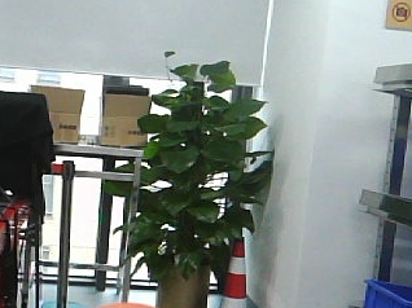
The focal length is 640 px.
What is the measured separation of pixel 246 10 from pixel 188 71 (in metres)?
0.648

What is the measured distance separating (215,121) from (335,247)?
34.61 inches

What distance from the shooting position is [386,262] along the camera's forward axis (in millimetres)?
2892

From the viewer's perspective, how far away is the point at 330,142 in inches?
114.90

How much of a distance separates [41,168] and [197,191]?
99.9 cm

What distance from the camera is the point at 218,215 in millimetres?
3022

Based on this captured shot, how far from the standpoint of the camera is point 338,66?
2924 millimetres

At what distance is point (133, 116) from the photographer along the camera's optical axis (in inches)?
128.31

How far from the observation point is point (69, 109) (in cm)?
313.6

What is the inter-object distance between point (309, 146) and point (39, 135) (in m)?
1.244

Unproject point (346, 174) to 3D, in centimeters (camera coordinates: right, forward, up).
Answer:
(60.5, 292.7, -9.1)

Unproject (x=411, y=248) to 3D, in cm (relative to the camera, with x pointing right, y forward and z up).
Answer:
(90.1, 301.9, -42.8)

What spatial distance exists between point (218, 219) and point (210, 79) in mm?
771

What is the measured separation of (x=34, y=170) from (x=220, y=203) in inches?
48.53

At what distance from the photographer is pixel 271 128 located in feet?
11.333

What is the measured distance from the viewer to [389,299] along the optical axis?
2.589 meters

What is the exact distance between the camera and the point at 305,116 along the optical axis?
120.27 inches

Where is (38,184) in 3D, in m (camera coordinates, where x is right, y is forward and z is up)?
(-0.662, 2.488, -0.119)
